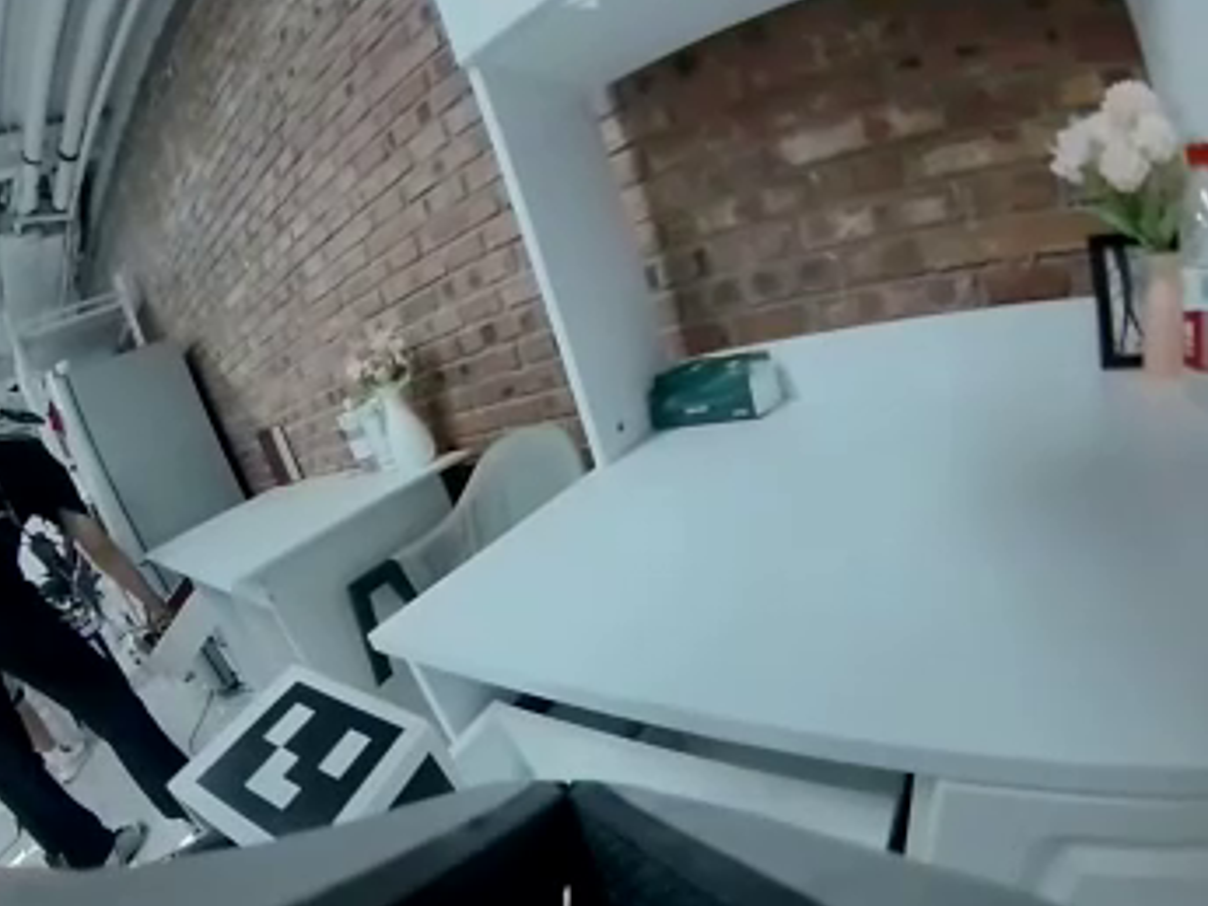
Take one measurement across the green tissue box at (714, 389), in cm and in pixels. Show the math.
Actual size ≈ 18.3 cm
Opposite edges: (647, 398), (779, 381)
Apparent size = √((779 - 647)² + (398 - 381)²) = 133 px
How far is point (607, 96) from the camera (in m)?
0.711
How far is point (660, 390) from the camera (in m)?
0.738
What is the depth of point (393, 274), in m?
1.146
